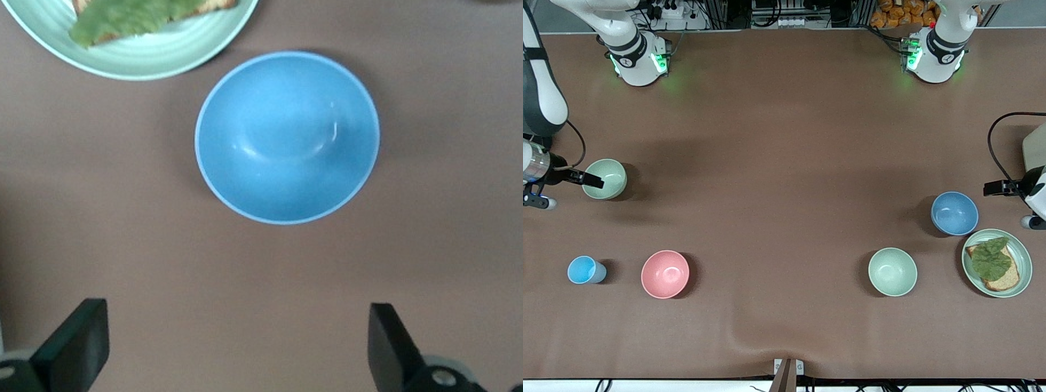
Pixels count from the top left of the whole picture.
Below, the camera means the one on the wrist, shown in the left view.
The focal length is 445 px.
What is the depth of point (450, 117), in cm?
37.9
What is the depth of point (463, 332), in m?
0.47
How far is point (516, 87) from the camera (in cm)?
37.0
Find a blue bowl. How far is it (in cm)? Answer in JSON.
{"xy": [287, 137], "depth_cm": 37.2}
